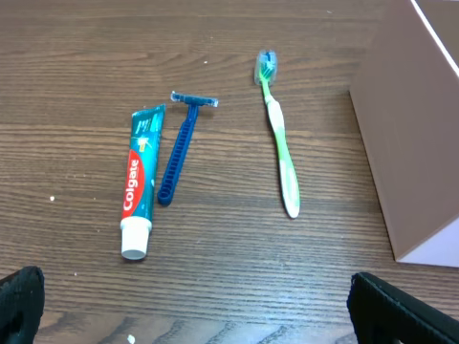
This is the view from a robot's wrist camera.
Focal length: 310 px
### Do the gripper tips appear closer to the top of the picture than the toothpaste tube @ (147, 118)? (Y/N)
N.

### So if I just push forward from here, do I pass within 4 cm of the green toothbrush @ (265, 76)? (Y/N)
N

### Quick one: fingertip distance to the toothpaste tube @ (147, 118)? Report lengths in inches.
The toothpaste tube @ (147, 118) is 7.7 in away.

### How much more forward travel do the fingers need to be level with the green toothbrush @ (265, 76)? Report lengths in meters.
0.251 m forward.

